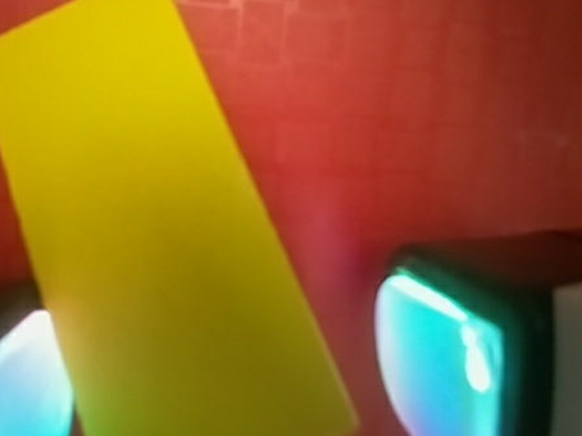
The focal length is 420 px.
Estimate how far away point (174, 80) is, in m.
0.068
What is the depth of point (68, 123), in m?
0.069
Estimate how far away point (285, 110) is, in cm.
7.6
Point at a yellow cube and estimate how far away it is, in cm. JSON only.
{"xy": [163, 230], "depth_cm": 6.8}
